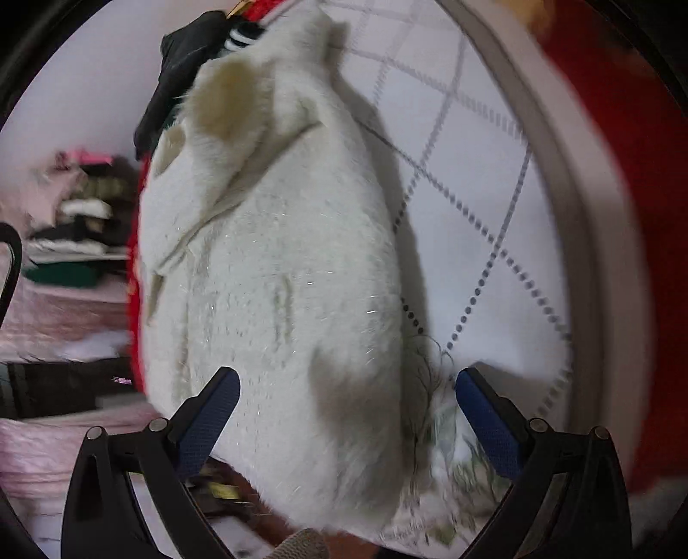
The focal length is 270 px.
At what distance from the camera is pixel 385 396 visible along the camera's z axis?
0.130 metres

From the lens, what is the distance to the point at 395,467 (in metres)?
0.124

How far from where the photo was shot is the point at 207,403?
8.0cm

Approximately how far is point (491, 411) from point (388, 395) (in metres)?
0.062

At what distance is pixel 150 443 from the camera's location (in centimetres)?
5.1

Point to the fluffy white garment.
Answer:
[275,275]

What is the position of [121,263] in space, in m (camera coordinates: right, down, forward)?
(-1.412, -0.164, 1.211)

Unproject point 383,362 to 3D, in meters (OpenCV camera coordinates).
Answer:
(0.019, 0.037, 0.132)

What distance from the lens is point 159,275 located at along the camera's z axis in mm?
351

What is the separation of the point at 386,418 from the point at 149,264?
444 millimetres

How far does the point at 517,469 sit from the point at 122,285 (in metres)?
1.908

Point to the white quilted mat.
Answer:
[486, 181]

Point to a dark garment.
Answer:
(181, 65)

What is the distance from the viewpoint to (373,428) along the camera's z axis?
0.416ft

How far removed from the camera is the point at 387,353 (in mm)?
132

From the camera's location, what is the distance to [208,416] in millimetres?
79
